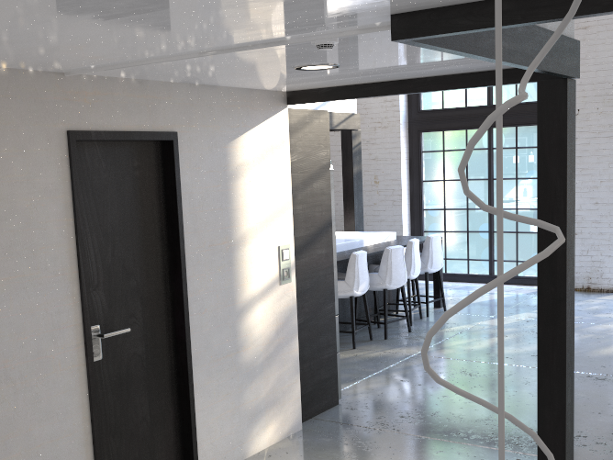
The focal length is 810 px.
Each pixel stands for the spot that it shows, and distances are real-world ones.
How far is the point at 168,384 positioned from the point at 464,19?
2787 mm

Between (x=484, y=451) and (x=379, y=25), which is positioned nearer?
(x=379, y=25)

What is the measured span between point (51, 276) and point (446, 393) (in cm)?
353

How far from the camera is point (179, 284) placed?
14.9 feet

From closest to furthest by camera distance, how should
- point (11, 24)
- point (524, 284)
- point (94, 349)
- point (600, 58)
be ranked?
point (11, 24) → point (94, 349) → point (600, 58) → point (524, 284)

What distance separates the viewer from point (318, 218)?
5843 mm

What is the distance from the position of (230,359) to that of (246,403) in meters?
0.34

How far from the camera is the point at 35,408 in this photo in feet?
12.2

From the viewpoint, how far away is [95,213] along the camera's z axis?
4092 millimetres

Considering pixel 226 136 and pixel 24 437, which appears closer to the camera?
pixel 24 437

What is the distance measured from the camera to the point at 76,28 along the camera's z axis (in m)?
2.71

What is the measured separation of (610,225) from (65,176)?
827cm

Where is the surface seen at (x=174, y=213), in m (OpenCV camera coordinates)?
(-0.73, -0.09, 4.50)

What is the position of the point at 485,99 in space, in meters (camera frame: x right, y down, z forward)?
(2.51, -1.82, 11.54)

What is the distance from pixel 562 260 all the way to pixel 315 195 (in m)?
2.00

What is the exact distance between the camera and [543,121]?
14.2 feet

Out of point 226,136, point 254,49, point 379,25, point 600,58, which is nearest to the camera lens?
point 379,25

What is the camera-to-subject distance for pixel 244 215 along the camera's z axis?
16.4 ft

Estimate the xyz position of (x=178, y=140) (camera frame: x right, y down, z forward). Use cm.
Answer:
(-70, -49, 451)

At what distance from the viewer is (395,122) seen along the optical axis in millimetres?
12002

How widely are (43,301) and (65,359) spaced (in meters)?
0.31

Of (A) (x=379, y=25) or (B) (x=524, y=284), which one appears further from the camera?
(B) (x=524, y=284)

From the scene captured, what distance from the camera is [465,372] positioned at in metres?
6.88
